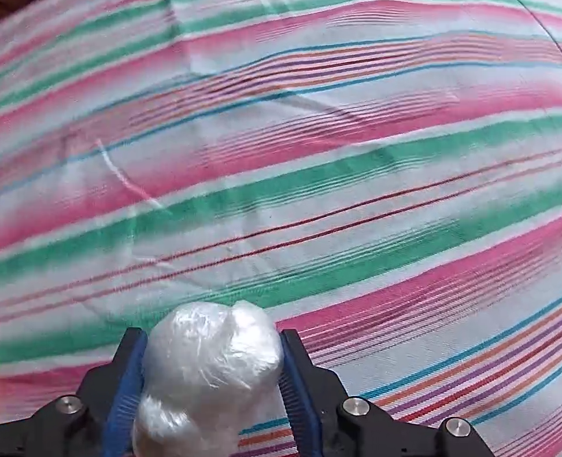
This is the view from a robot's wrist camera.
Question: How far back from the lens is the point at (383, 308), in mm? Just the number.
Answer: 141

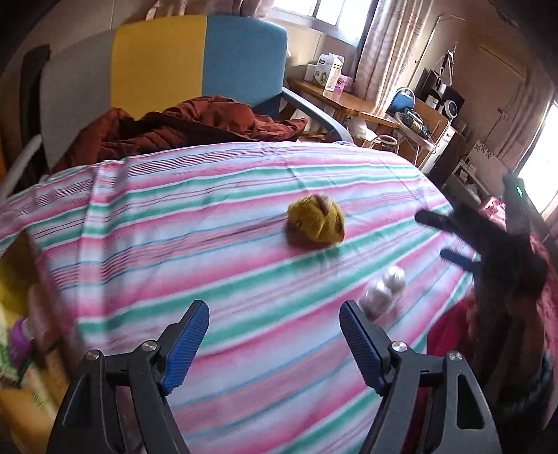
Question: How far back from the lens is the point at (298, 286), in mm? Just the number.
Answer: 243

